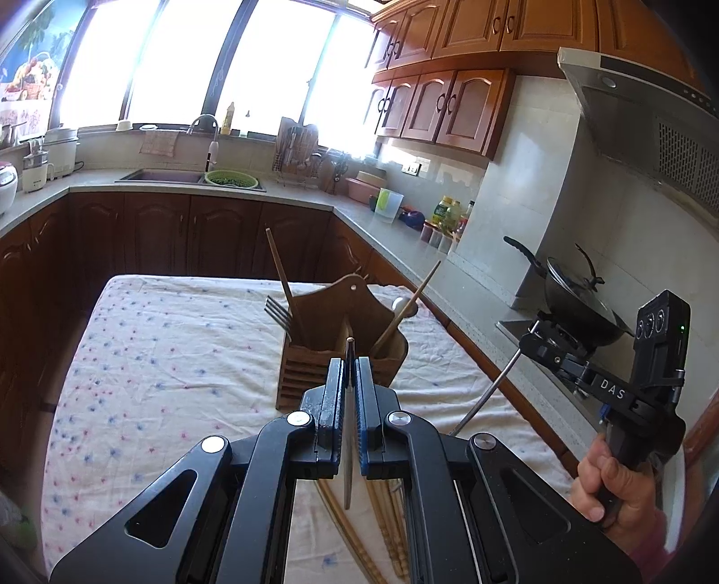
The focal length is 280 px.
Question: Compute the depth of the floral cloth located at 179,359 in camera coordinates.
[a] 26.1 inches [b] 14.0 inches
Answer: b

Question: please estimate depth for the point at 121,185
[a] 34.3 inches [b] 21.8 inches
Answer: a

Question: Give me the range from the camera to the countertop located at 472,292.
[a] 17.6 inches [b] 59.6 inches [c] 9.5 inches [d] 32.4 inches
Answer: d

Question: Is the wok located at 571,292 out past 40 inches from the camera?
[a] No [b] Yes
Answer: a

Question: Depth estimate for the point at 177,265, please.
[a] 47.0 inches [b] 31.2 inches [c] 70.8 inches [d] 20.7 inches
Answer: a

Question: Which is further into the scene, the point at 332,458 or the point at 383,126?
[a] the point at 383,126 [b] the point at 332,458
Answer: a

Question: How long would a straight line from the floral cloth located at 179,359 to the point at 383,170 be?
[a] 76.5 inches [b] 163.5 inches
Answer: a

